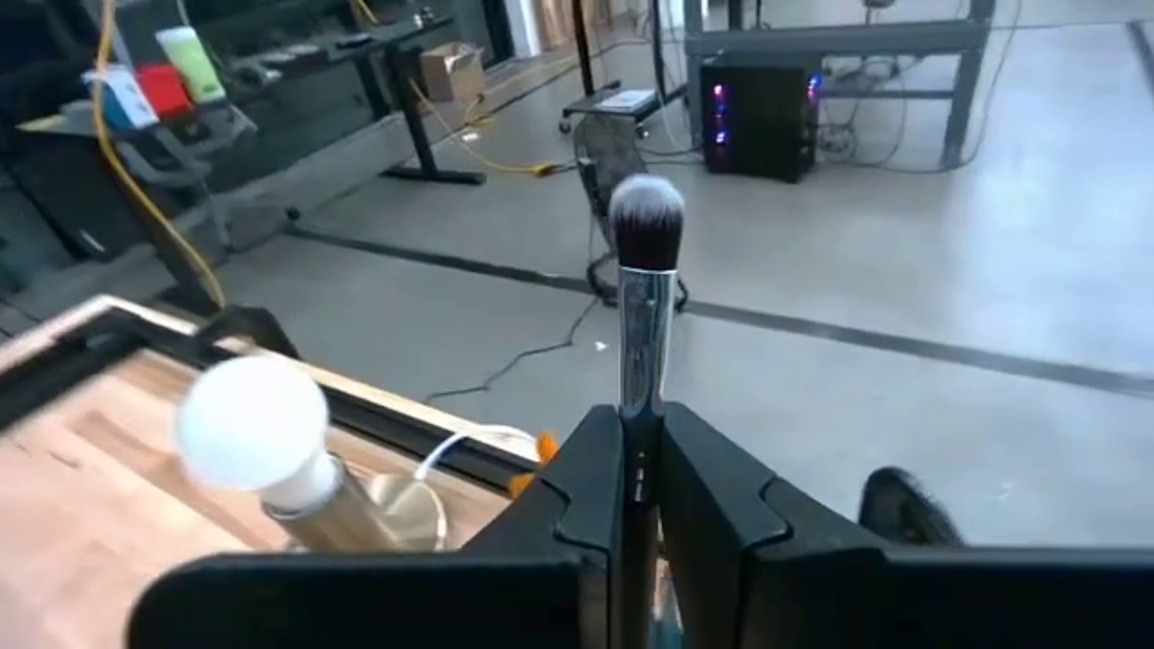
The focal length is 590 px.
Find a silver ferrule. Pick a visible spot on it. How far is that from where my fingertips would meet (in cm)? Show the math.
Where the fingertips would meet: at (645, 423), depth ≈ 10.9 cm
Silver ferrule: at (646, 289), depth ≈ 9.4 cm
Forward = object depth - fingertip depth = 9.4 - 10.9 = -1.5 cm
Right of the fingertips ≈ -0.1 cm
Down from the fingertips ≈ -2.4 cm
Distance = √(forward² + right² + down²) = √((-1.5)² + (-0.1)² + (-2.4)²) = 2.8 cm
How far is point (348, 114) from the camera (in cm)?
367.6
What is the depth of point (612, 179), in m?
1.784
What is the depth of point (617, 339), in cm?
182.1
